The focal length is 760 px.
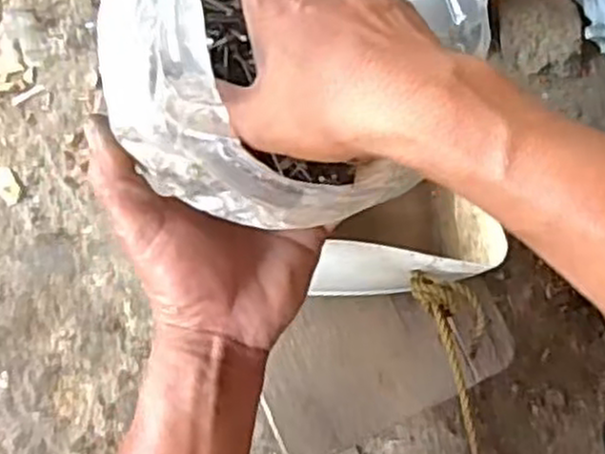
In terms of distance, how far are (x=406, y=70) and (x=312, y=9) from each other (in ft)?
0.181

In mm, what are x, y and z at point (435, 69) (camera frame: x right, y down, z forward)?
(51, -61, 286)

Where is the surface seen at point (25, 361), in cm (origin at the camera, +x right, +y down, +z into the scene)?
(-24.1, 11.5, 69.1)

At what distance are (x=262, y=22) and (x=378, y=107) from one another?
0.247 feet

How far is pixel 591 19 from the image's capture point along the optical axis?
0.752m

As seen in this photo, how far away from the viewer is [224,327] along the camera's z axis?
369 mm

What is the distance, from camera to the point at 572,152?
26.0 cm

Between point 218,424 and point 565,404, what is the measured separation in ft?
1.520

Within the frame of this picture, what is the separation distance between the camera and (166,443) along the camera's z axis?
351 mm

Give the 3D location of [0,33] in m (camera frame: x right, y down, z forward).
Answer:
(-0.301, -0.194, 0.760)

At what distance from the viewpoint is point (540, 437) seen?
709 mm

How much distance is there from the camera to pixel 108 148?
34.4 cm

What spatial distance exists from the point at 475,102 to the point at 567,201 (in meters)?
0.049

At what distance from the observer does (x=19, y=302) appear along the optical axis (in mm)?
702

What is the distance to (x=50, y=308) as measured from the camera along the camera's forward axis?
704mm

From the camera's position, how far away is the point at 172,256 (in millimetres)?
356

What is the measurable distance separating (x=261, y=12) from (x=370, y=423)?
1.171 ft

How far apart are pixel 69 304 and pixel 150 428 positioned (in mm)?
377
